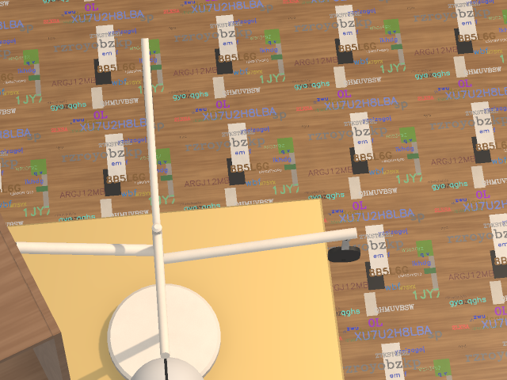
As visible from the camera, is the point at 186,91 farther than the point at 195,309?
Yes

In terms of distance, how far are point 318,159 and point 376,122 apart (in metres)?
0.104

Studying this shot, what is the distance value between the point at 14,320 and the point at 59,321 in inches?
18.91

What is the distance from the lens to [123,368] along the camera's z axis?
1.909m

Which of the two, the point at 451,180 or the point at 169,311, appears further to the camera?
the point at 451,180

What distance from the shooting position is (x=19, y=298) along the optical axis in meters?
1.469

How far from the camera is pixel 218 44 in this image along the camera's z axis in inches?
118.55

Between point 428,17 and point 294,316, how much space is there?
3.839 feet

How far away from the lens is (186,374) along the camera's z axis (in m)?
1.695

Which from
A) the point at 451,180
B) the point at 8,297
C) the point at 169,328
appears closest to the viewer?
the point at 8,297

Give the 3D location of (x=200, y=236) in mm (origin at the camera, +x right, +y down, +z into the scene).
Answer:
(-51, 44, 1978)

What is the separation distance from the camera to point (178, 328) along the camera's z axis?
1.926 m

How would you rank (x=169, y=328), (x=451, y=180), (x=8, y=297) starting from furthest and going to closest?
1. (x=451, y=180)
2. (x=169, y=328)
3. (x=8, y=297)

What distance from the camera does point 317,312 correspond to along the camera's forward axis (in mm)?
1949

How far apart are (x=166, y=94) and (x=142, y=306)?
42.23 inches

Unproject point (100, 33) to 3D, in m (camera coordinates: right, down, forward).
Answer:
(-0.224, -0.228, 3.015)

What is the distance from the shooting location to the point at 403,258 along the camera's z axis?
9.456 ft

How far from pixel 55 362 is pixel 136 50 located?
150.6cm

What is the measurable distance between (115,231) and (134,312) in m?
0.091

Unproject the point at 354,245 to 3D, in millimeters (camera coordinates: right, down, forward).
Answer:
(141, 77, 2889)

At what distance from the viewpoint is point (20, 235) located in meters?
1.975

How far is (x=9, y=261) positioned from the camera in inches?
58.26
